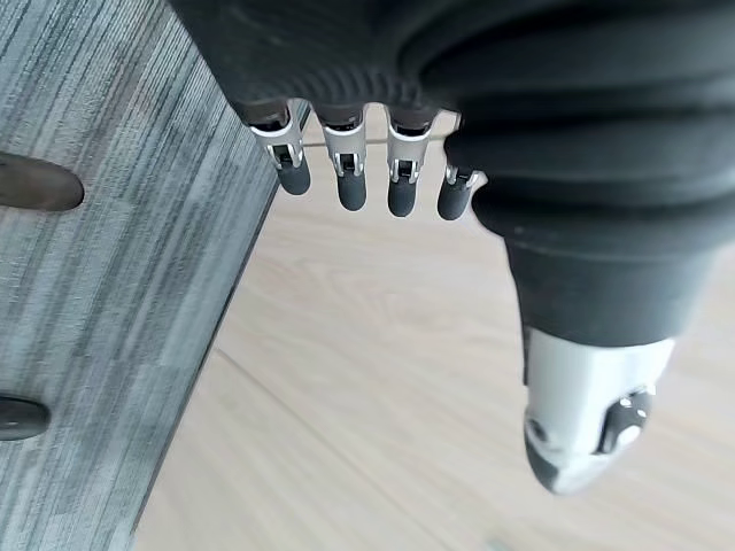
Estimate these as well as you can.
camera-to-spot at pixel <128, 388> minus camera-to-spot at pixel <415, 355>? Approx. 230 mm
Which is at a greater distance from the camera, the spot at pixel <131, 286> or the spot at pixel <258, 196>? The spot at pixel <258, 196>
Find the distance between the spot at pixel <217, 249> and the camera. Approx. 706 mm
Distance of the spot at pixel <157, 436> from the lens? Approx. 717 mm
In this picture, how far from the camera is the spot at pixel <199, 519>? Approx. 587 mm
Straight-line distance, the spot at pixel <128, 388> to the spot at pixel <415, 355>? Approx. 555 mm
Not the pixel distance, the real one: how far is the spot at pixel <258, 196> from the spot at pixel <199, 519>? Approx. 586 mm
